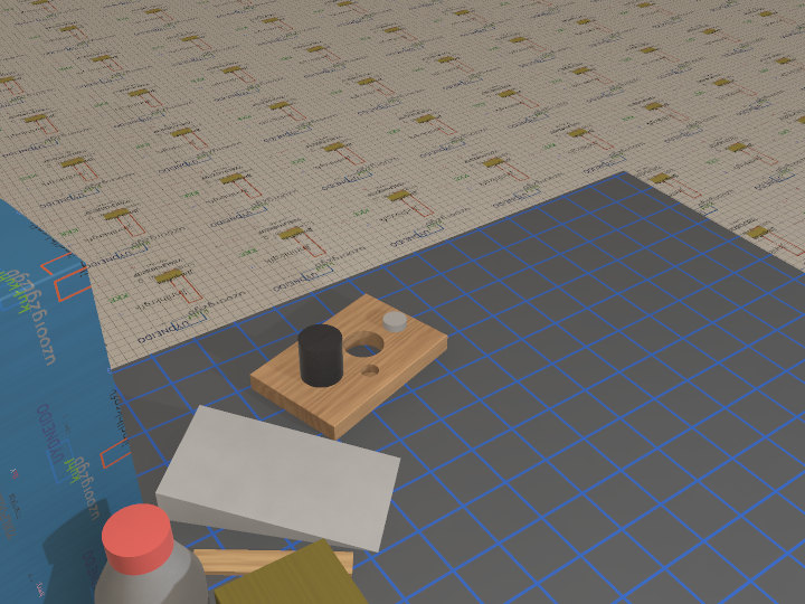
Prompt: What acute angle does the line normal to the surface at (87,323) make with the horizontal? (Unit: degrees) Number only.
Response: 0

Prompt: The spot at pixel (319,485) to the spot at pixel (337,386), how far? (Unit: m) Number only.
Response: 0.090

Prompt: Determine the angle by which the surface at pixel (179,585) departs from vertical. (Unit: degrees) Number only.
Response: 25

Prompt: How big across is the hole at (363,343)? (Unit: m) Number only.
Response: 0.032

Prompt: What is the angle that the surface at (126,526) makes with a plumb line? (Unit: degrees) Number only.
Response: 90

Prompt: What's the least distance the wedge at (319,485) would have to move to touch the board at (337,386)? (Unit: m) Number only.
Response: 0.007

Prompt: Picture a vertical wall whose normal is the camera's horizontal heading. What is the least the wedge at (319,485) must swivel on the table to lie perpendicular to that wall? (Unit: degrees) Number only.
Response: 81

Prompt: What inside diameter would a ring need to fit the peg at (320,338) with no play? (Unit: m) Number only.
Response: 0.032

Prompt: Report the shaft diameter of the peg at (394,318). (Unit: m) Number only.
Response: 0.019

